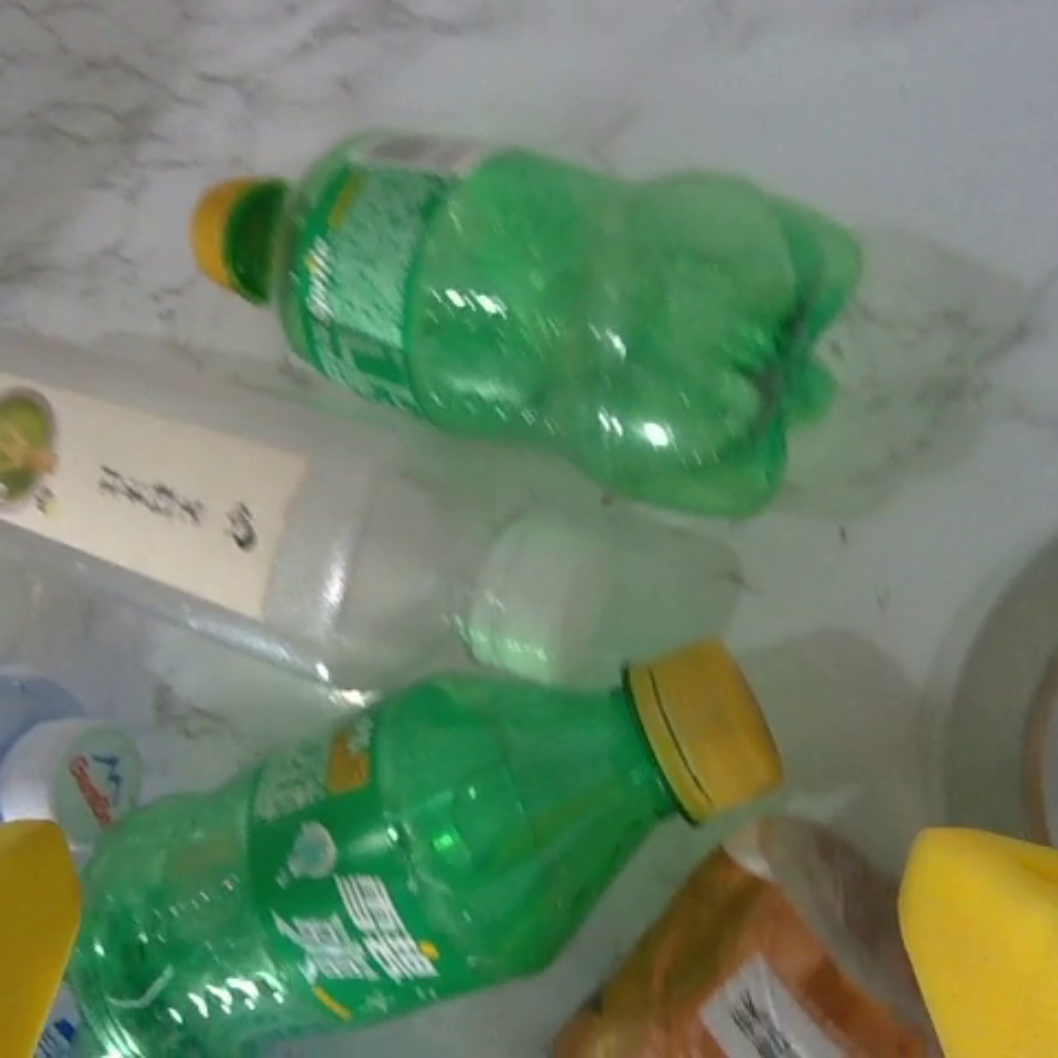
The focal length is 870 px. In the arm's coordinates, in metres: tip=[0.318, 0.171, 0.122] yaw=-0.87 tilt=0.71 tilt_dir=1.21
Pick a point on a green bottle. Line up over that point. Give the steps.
Green bottle: pixel (444, 847)
Where the gripper would land: (635, 800)
Offset right in the image ~ -0.028 m
Offset up in the image ~ -0.007 m
Image right, in the arm's axes = (cos(yaw), sin(yaw)) = (cos(-0.87), sin(-0.87)) = (0.645, -0.764)
Image up, in the arm's axes = (-sin(yaw), cos(yaw)) = (0.764, 0.645)
Move = offset right * image right + offset up * image up = -0.028 * (0.645, -0.764) + (-0.007) * (0.764, 0.645) = (-0.023, 0.017) m
Goal = tip + move = (0.318, 0.171) + (-0.023, 0.017) = (0.295, 0.188) m
Distance to move = sqrt((-0.023)**2 + 0.017**2) = 0.029 m
Lined up to begin with (within 0.02 m)? 0.029 >= 0.02, so no
